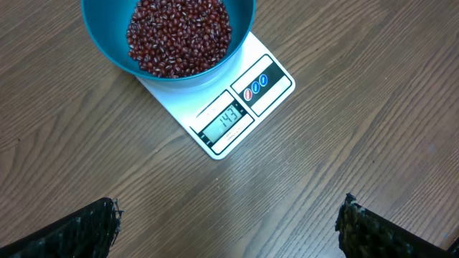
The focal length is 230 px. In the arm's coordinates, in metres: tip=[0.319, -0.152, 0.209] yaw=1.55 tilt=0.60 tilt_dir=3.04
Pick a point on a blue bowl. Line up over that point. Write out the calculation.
Blue bowl: pixel (107, 13)
Where the gripper would land: (220, 177)
Offset right in the picture ≈ -0.126 m
Offset up in the picture ≈ 0.176 m
Picture right, in the arm's axes = (cos(yaw), sin(yaw)) = (cos(1.55), sin(1.55)) = (0.021, 1.000)
Picture up, in the arm's axes = (-sin(yaw), cos(yaw)) = (-1.000, 0.021)
Move = offset right × picture right + offset up × picture up = -0.126 × (0.021, 1.000) + 0.176 × (-1.000, 0.021) = (-0.179, -0.122) m
Goal = tip + move = (0.319, -0.152) + (-0.179, -0.122) = (0.140, -0.274) m
Distance to move = √((-0.179)² + (-0.122)²) = 0.217 m
Already lined up (within 0.02 m)? 0.217 ≥ 0.02, so no
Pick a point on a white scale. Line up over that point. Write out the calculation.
White scale: pixel (219, 103)
Where the gripper would land: (220, 177)
Offset right in the picture ≈ -0.004 m
Offset up in the picture ≈ 0.095 m
Picture right, in the arm's axes = (cos(yaw), sin(yaw)) = (cos(1.55), sin(1.55)) = (0.021, 1.000)
Picture up, in the arm's axes = (-sin(yaw), cos(yaw)) = (-1.000, 0.021)
Move = offset right × picture right + offset up × picture up = -0.004 × (0.021, 1.000) + 0.095 × (-1.000, 0.021) = (-0.095, -0.002) m
Goal = tip + move = (0.319, -0.152) + (-0.095, -0.002) = (0.224, -0.154) m
Distance to move = √((-0.095)² + (-0.002)²) = 0.095 m
Already lined up (within 0.02 m)? 0.095 ≥ 0.02, so no
